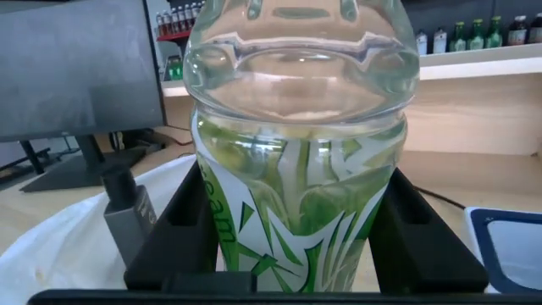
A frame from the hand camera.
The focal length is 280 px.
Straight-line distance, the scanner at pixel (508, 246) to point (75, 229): 43 centimeters.
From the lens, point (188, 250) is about 7 centimeters away.
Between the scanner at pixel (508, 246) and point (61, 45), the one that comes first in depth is the scanner at pixel (508, 246).
